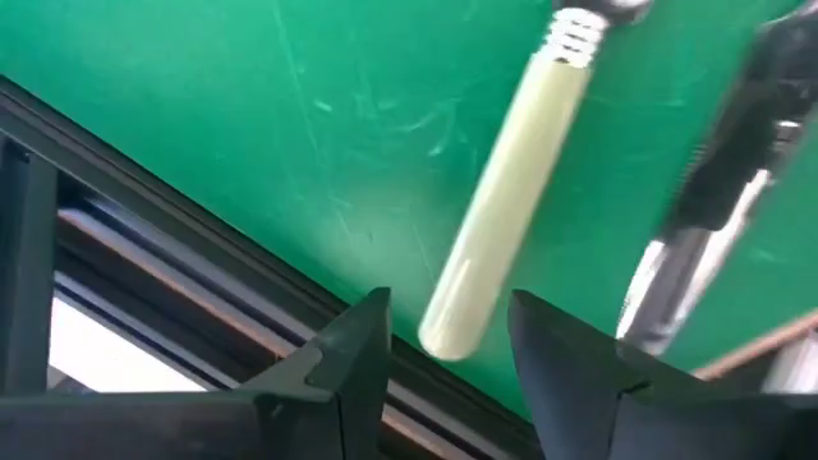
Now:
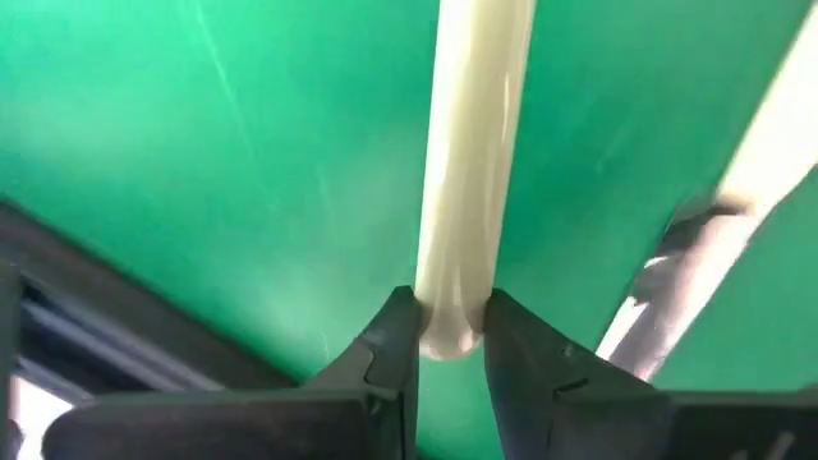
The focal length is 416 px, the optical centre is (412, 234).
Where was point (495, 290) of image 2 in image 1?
on the gripper
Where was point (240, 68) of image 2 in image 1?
out of view
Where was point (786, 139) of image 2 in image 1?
out of view
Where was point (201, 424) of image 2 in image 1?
on the gripper
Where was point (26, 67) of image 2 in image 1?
out of view
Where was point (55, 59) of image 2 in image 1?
out of view
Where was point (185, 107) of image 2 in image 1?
out of view
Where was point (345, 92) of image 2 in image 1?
out of view
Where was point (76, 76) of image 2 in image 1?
out of view
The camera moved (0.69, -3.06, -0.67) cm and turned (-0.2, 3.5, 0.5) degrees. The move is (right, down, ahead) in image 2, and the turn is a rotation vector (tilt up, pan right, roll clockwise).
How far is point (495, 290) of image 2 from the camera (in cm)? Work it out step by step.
Same point in image 1: it moves with the camera, so can't triangulate
Depth ≈ 10.3 cm
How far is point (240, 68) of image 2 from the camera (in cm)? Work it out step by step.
Same point in image 1: out of view, so can't triangulate
Depth ≈ 10.0 cm
